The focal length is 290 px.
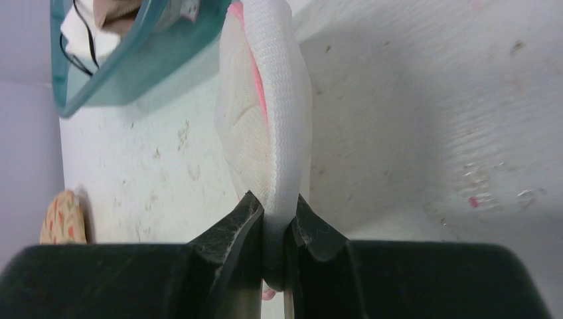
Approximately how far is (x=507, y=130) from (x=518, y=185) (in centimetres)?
2.6

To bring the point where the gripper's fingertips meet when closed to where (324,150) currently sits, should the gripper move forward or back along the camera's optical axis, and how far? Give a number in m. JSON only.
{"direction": "forward", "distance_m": 0.054}

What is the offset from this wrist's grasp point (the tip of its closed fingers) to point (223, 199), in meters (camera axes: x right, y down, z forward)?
(-0.052, 0.021, 0.132)

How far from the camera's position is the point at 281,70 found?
0.095 meters

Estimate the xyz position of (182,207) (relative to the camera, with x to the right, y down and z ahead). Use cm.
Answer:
(-11.2, 5.6, 33.3)

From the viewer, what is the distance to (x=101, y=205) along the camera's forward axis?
0.527 metres

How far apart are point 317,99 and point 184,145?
18.7cm

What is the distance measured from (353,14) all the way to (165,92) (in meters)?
0.262

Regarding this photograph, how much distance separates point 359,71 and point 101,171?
1.702 feet

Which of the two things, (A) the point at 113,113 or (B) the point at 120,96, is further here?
(A) the point at 113,113

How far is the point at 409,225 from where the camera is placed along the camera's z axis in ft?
0.538

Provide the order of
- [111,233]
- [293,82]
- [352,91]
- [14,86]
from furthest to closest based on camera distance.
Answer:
[14,86] → [111,233] → [352,91] → [293,82]

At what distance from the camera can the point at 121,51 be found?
0.781ft

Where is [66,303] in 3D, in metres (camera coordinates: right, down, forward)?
(-0.022, 0.015, 0.029)

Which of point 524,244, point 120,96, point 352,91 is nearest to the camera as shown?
point 524,244

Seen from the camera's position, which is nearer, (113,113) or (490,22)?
(490,22)

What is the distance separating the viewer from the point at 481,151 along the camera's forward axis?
0.141 metres

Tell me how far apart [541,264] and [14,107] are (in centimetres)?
101.5

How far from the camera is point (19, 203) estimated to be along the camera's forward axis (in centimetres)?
68.2

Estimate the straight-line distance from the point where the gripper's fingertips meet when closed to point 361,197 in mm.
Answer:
66

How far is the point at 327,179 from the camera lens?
20.2 cm

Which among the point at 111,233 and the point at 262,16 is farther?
the point at 111,233

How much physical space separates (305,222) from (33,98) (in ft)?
3.152

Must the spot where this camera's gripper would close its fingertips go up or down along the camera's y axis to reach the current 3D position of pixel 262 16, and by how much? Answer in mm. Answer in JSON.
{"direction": "up", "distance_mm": 67}

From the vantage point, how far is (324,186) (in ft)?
0.668

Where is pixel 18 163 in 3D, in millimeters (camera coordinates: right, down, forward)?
(-644, 10, 702)

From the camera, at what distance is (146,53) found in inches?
11.48
